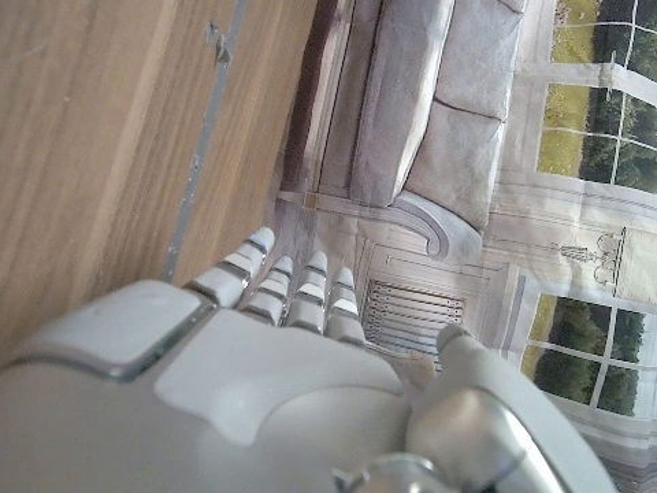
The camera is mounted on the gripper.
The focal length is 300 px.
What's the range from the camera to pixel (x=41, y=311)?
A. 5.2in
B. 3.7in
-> A.
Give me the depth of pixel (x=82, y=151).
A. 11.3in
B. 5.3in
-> B.
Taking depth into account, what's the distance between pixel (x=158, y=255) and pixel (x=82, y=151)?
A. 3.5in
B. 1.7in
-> A.
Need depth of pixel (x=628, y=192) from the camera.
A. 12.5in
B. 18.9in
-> B.
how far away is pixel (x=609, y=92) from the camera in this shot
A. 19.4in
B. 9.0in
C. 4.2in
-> A.
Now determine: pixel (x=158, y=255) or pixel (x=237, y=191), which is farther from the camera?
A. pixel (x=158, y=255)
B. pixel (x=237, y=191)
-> B.
